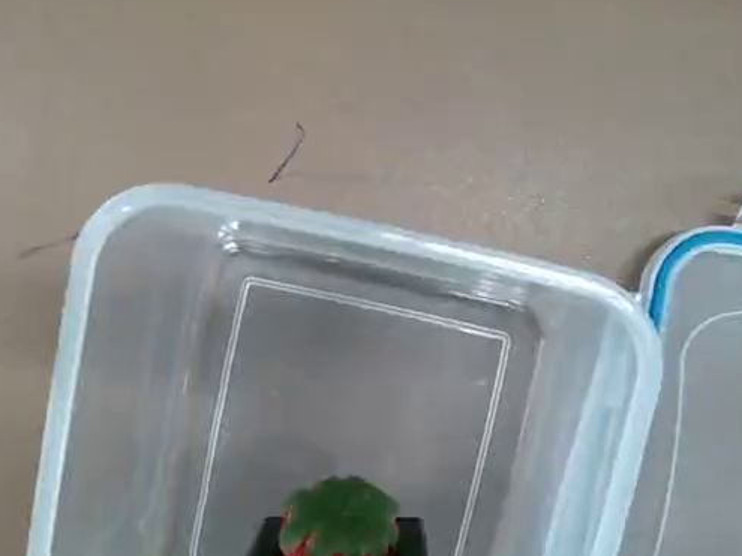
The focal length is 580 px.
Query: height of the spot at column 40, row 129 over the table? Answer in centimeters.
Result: 0.0
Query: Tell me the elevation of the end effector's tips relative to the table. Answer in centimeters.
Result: 3.9
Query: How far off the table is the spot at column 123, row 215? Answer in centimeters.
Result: 6.3
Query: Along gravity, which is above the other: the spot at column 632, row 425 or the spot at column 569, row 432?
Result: spot at column 632, row 425
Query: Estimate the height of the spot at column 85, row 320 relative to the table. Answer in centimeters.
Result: 6.2
